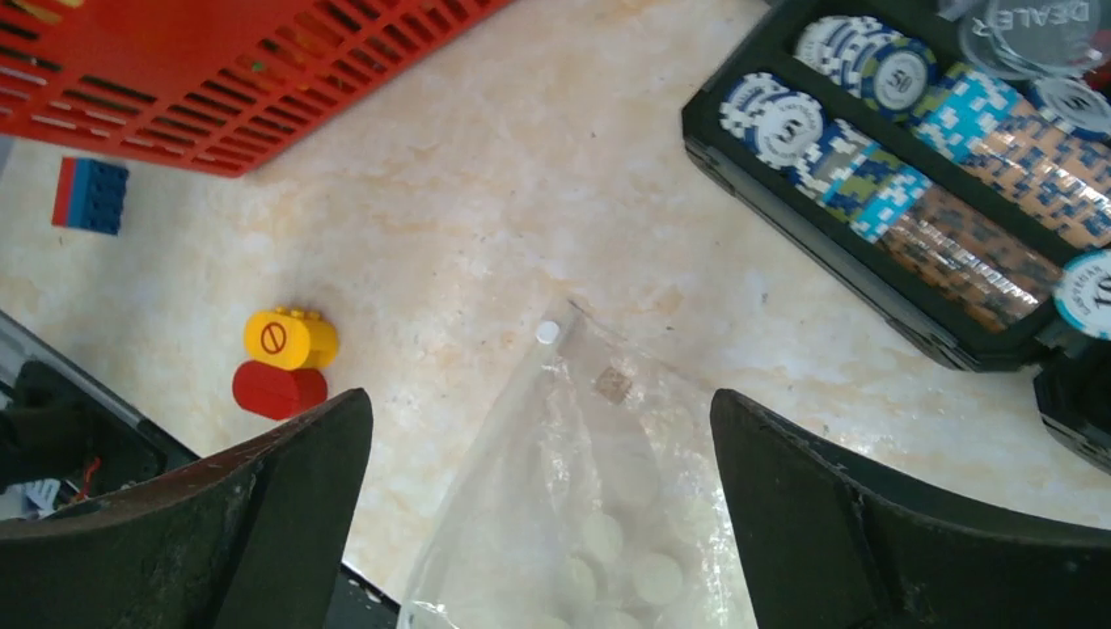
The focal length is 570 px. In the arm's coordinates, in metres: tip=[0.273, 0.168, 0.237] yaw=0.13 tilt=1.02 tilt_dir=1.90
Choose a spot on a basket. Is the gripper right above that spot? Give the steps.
Basket: pixel (186, 84)
Where the gripper would land: (652, 391)
Gap right in the image ≈ -0.262 m
Gap up in the image ≈ 0.185 m
Image right, in the arm's axes = (cos(yaw), sin(yaw)) = (cos(0.13), sin(0.13)) = (0.992, 0.130)
Image up, in the arm's axes = (-sin(yaw), cos(yaw)) = (-0.130, 0.992)
Move = gap right · image right + gap up · image up = -0.262 · (0.992, 0.130) + 0.185 · (-0.130, 0.992) = (-0.284, 0.149) m
Goal = tip + move = (0.273, 0.168) + (-0.284, 0.149) = (-0.011, 0.317) m
Distance to move = √((-0.284)² + 0.149²) = 0.321 m
Lined up (within 0.02 m)? 0.321 ≥ 0.02, so no
